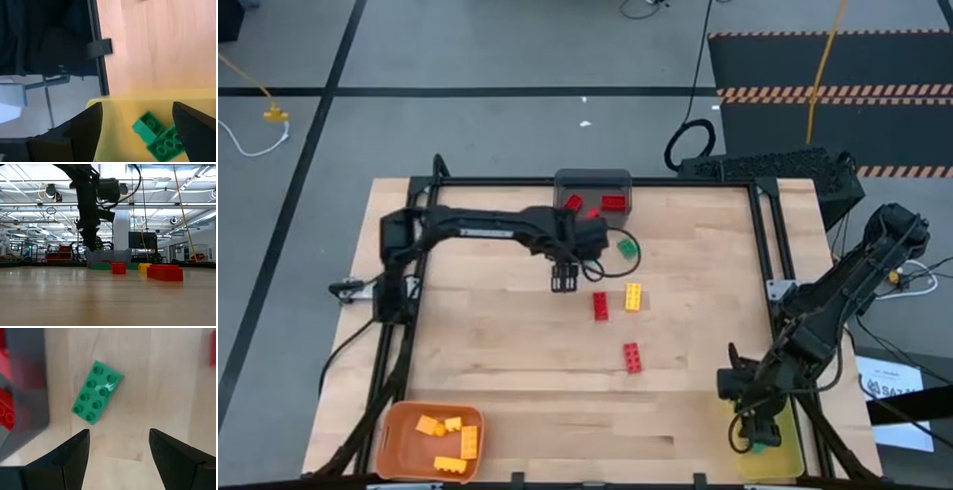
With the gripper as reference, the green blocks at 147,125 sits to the right.
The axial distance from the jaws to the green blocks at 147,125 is 3.0 in.
